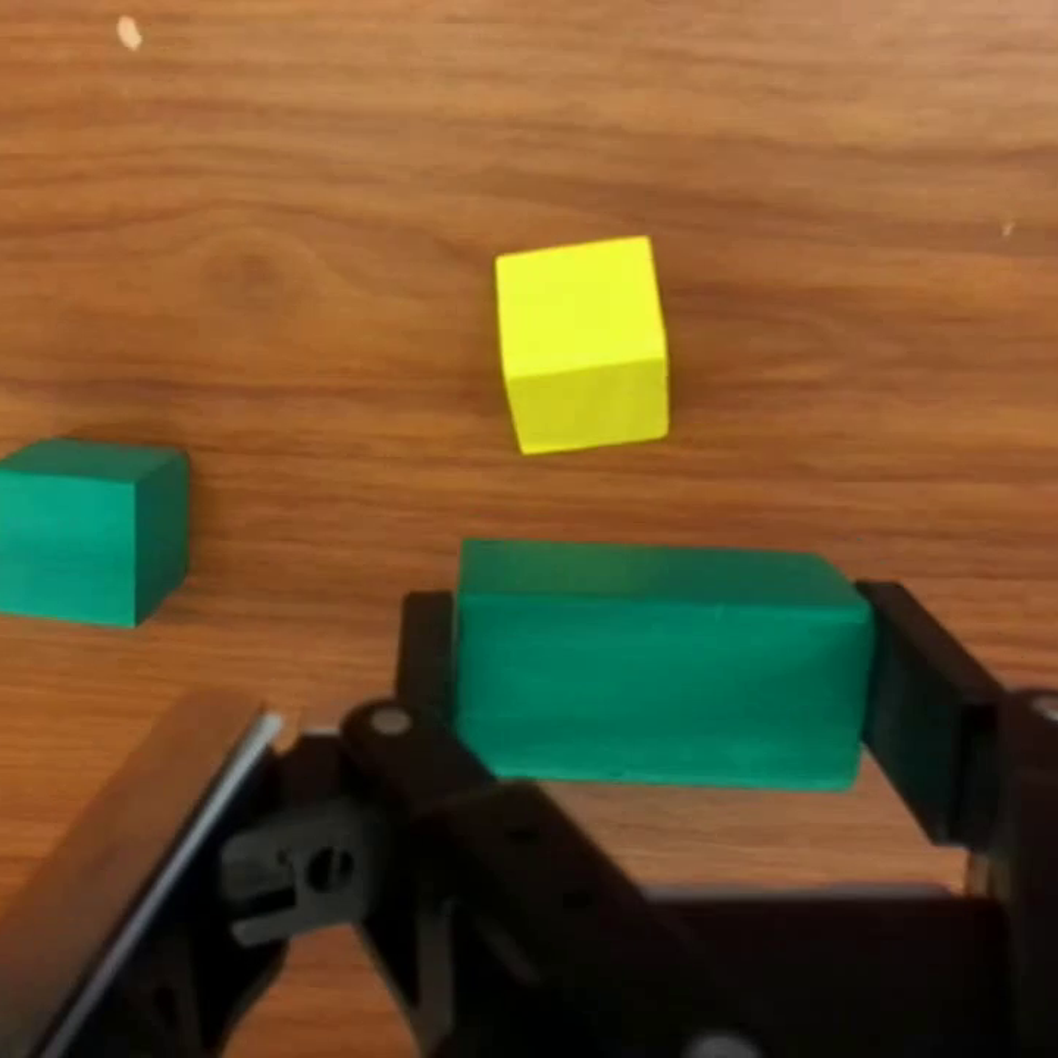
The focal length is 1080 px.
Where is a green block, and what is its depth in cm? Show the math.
Position in the image: (660, 663)
Opposite edges: (658, 782), (668, 548)
Span in the image = sqrt((668 - 658)^2 + (782 - 548)^2) = 234 px
Real span ≈ 3.8 cm
Distance from the camera = focal length * real span / span in the image = 1080 * 3.8 / 234 = 17.5 cm
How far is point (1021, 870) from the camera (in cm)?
9.0
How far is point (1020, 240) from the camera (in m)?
0.197
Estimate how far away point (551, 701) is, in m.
0.165
